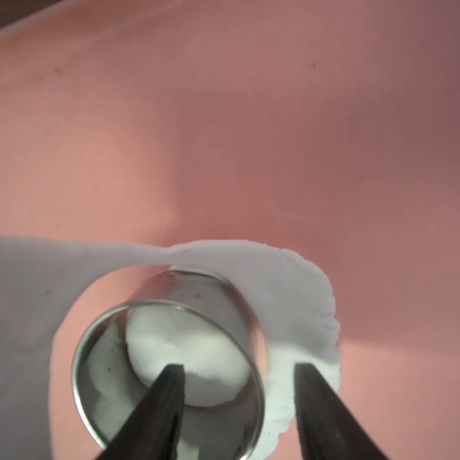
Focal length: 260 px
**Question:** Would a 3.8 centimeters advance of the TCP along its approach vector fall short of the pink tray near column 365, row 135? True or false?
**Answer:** True.

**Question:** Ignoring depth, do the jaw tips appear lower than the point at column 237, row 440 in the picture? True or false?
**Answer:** False.

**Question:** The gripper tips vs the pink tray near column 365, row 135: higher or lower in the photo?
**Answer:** The gripper tips are lower in the photo.

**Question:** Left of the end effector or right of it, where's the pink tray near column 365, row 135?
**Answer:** It's right for the pink tray near column 365, row 135.

